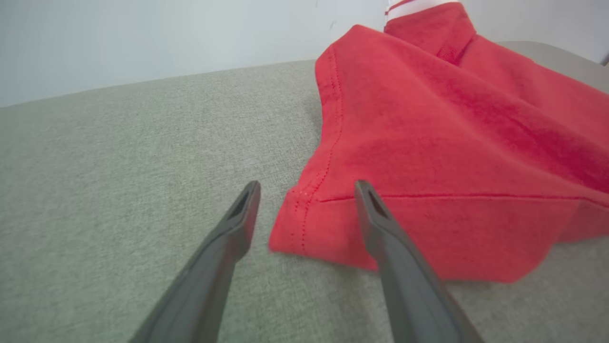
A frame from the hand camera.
For my depth test, please say which of the spot at (95, 52) and the spot at (362, 72) is the farther object.

The spot at (95, 52)

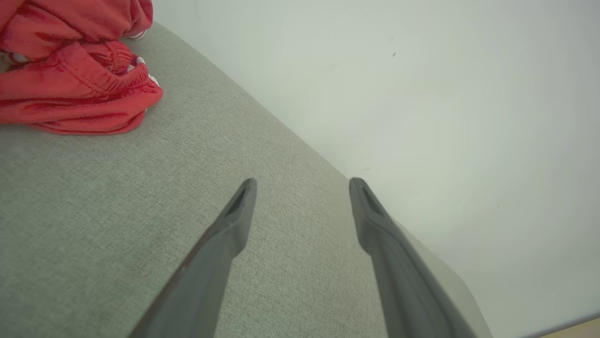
For my depth test, please say which of the spot at (424, 237) and the spot at (71, 77) is the farther object.

The spot at (424, 237)

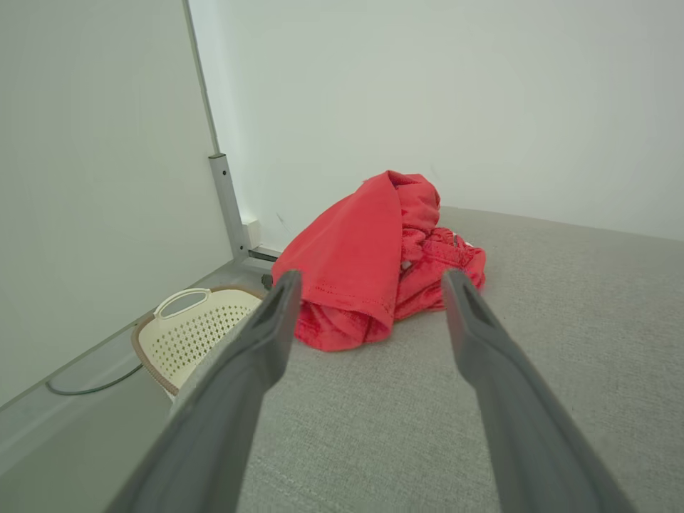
For my depth test, please say which of the spot at (257, 221) and the spot at (323, 333) is the farther object.

The spot at (257, 221)

